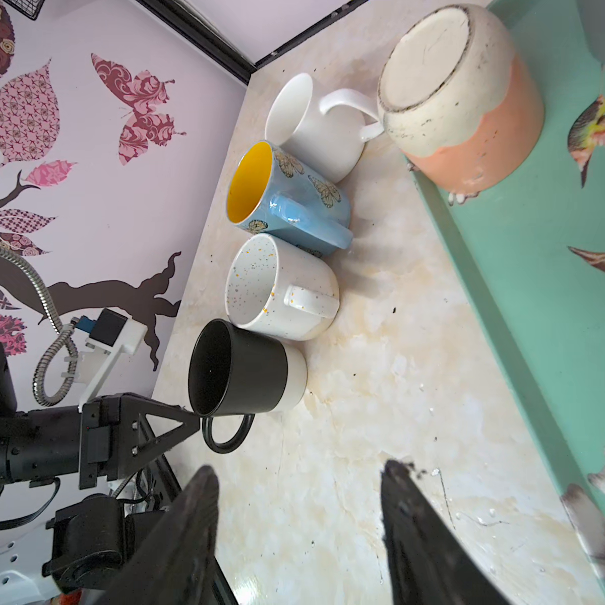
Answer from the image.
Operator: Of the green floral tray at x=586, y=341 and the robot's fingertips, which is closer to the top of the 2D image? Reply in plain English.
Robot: The green floral tray at x=586, y=341 is closer to the top edge than the robot's fingertips.
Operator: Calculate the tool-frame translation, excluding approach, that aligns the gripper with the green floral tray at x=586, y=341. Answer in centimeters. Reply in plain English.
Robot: In the end effector's frame, pointing the fingers straight at the green floral tray at x=586, y=341 calls for a shift of 17.2 cm to the right and 2.8 cm down.
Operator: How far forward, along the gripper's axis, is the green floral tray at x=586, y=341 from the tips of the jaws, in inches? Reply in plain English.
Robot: The forward offset of the green floral tray at x=586, y=341 from the gripper's fingertips along the tool axis is 4.0 in.
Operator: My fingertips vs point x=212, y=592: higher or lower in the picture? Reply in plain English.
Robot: In the picture, the fingertips appear higher than point x=212, y=592.
